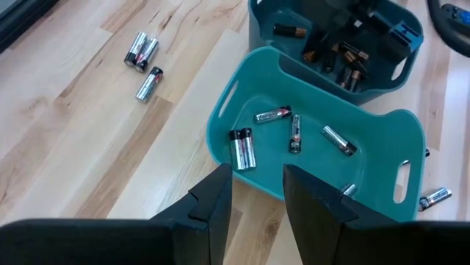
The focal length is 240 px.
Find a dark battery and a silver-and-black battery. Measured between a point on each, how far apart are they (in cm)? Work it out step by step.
Dark battery: pixel (296, 140), depth ~ 29.3 cm
Silver-and-black battery: pixel (144, 93), depth ~ 29.4 cm
Gap across the image ~ 19.7 cm
Depth gap = 29.4 - 29.3 = 0.1 cm
Total distance = sqrt(gap across the image**2 + depth gap**2) = sqrt(19.7**2 + 0.1**2) = 19.7 cm
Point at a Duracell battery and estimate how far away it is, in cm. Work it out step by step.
Position in the image: (286, 30)
Opposite edges: (274, 28), (305, 33)
Span in pixels = sqrt((305 - 274)**2 + (33 - 28)**2) = 31 px
Real span ~ 4.9 cm
Depth = focal length * real span / span in pixels = 240 * 4.9 / 31 = 37.9 cm
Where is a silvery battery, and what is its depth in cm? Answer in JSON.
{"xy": [147, 51], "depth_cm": 31.2}
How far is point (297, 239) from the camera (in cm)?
8.9
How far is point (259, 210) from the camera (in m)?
0.27
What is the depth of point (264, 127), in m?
0.30
